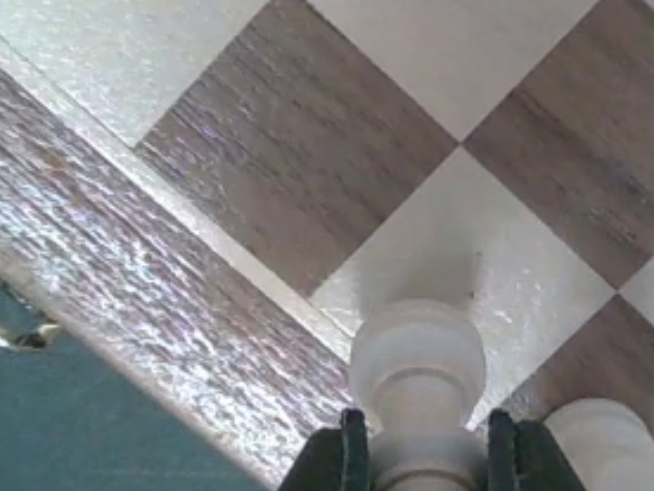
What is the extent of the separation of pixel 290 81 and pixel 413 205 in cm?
2.3

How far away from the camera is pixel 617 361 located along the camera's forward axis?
130mm

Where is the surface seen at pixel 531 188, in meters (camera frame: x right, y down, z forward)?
(0.027, -0.008, 0.122)

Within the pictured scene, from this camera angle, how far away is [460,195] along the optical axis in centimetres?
12.3

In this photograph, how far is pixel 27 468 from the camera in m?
0.165

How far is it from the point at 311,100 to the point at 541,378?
5.1 centimetres

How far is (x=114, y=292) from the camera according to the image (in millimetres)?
129

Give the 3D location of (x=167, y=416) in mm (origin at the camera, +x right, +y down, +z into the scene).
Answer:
(-26, 28, 161)

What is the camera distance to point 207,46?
117 mm

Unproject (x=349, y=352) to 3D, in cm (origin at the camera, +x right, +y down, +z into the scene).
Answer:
(0.3, 1.4, 13.1)

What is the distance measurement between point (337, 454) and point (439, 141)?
0.165ft

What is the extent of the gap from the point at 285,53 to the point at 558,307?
0.166 feet

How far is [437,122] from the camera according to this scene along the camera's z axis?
0.120 m

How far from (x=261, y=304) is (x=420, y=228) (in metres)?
0.024

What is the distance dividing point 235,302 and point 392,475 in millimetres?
41

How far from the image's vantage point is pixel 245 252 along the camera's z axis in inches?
4.97

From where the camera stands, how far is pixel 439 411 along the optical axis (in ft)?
0.341

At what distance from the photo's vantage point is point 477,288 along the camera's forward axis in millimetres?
127
